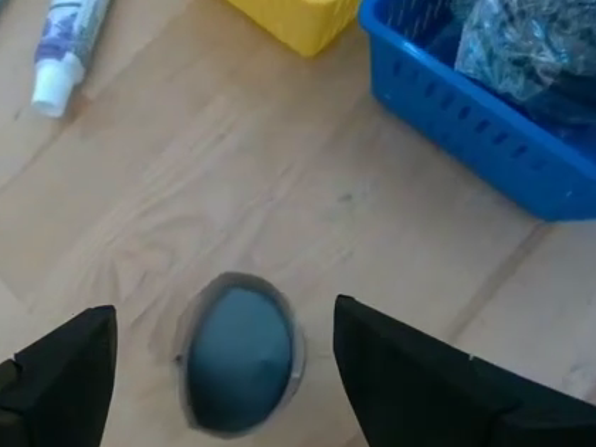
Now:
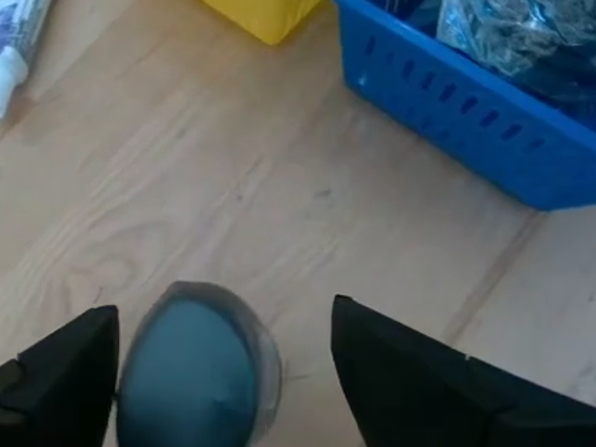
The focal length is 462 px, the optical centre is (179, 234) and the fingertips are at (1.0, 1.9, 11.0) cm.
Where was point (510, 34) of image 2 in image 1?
[523, 65]
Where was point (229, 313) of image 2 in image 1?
[268, 298]
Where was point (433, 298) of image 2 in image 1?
[440, 296]
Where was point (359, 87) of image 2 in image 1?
[386, 100]
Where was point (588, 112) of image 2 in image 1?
out of view
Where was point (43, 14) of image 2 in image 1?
[99, 22]
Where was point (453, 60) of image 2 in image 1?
[467, 88]
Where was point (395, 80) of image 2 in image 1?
[417, 98]
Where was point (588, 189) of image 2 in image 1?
[587, 206]
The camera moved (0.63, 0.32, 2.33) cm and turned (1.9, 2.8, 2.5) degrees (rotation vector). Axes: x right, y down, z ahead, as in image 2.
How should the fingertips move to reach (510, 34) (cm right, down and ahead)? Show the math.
Match in image 1: (523, 65)
Lens distortion: small
Without the rotation = (523, 65) rotated by (-1.9, -2.8, -2.5) degrees = (478, 74)
Shift in y = 74 - 34 = 40 px
Pixels from centre = 74 - 234 = -160 px
Depth = (focal length · move down - pixels from centre · move ahead) / shift = (462 · 0.32 - (-160) · 2.33) / 40 = (147.84 - (-372.8)) / 40 = 520.64 / 40 = 13.0 cm
Right of the camera ≈ 9.5 cm
Down from the camera ≈ -5.7 cm
From the fingertips = (right, down, depth) - fingertips = (9.5, -5.7, 13.0) - (1.0, 1.9, 11.0) = (8.5, -7.6, 2.0) cm
Is that point where the fingertips would close? no
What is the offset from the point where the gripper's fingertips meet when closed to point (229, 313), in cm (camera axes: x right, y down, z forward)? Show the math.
Match in image 1: (268, 298)
Lens distortion: small, but the parallax is too slight for a reliable depth
Estimated depth ≈ 8.6 cm
Right of the camera = (x - centre x) · depth / focal length = (229 - 179) · 8.6 / 462 = 0.9 cm
Down from the camera = (y - centre y) · depth / focal length = (313 - 234) · 8.6 / 462 = 1.5 cm
From the fingertips = (right, down, depth) - fingertips = (0.9, 1.5, 8.6) - (1.0, 1.9, 11.0) = (-0.1, -0.4, -2.4) cm
Is that point where the fingertips would close? maybe
